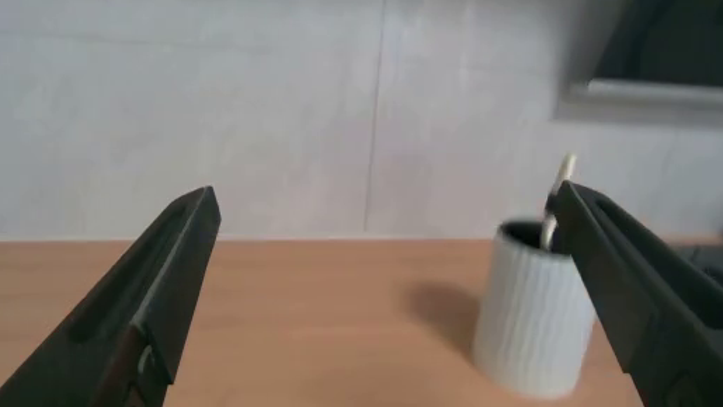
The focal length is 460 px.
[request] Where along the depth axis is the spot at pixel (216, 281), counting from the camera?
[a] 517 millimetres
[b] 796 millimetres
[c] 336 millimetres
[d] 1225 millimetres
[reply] [b] 796 millimetres
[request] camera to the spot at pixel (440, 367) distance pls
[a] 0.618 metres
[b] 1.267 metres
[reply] [a] 0.618 metres
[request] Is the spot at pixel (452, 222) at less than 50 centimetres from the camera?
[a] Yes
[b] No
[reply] [b] No
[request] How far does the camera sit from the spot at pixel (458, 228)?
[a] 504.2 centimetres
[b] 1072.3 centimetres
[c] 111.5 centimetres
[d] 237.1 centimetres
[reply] [c] 111.5 centimetres
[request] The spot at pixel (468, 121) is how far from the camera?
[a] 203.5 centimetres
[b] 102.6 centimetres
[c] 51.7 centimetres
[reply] [b] 102.6 centimetres
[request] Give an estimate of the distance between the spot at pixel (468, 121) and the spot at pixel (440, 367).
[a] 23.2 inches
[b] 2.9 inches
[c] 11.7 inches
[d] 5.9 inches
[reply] [a] 23.2 inches
